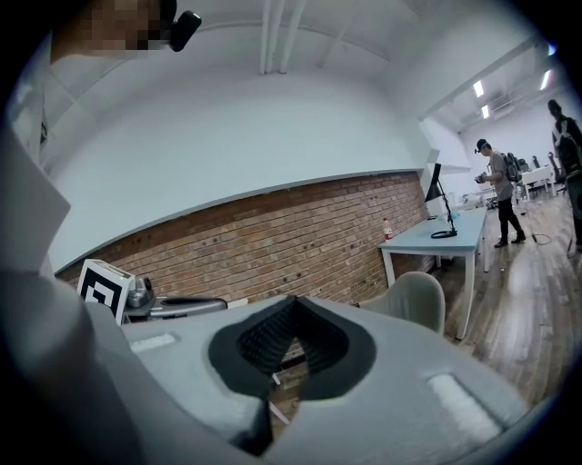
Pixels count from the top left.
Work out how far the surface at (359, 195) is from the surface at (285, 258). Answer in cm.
Approx. 86.7 cm
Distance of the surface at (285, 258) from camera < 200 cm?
Yes
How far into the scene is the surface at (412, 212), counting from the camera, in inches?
Approx. 53.2 in
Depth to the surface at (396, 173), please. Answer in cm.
Approx. 134.9 cm
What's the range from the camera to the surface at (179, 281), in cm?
Approx. 77.4 cm
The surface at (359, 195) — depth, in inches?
Approx. 46.1 in
